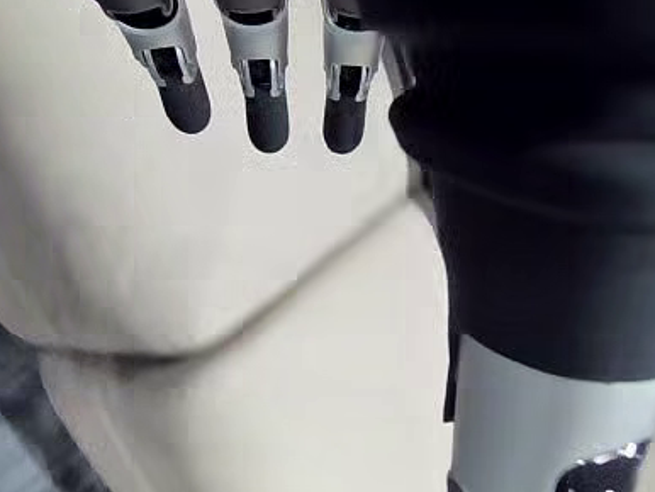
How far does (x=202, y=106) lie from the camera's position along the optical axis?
0.566 ft

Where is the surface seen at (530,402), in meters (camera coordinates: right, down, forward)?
(0.027, 0.020, 0.067)

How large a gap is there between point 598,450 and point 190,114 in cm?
14.9

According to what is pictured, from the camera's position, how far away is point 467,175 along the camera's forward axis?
0.06 meters

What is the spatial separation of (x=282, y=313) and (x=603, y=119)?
1.418ft

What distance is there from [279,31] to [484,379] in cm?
12.3

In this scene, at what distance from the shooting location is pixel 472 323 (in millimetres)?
69

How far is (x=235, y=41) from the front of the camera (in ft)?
0.50

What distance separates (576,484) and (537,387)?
16mm

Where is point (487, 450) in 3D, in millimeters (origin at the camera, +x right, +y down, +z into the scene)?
(23, 29, 75)

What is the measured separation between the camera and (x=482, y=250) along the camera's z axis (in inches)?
2.52

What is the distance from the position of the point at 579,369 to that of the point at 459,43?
0.138 ft

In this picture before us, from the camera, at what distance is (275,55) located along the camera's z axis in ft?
0.53

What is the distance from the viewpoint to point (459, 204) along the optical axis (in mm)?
64

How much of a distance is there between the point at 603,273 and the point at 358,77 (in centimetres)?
11.6

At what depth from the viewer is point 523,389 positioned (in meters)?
0.07

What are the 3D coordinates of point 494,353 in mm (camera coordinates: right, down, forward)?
(22, 14, 68)

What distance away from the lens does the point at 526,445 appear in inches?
2.76
